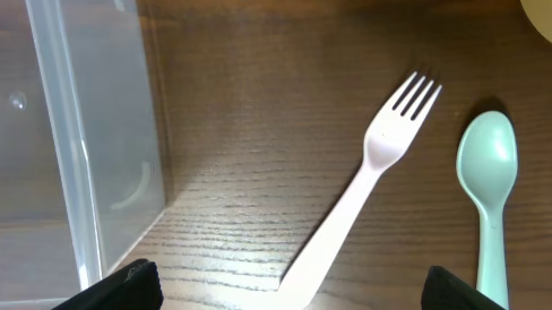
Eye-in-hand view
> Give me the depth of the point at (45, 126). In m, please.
Roughly 0.232 m from the viewpoint.
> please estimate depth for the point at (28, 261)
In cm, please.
Looks like 25.1 cm.
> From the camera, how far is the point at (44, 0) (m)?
Maybe 0.121 m.
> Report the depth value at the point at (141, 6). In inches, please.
That's 8.5 in.
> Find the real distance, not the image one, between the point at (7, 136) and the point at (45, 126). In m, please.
approx 0.028 m
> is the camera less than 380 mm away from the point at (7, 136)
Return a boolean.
True
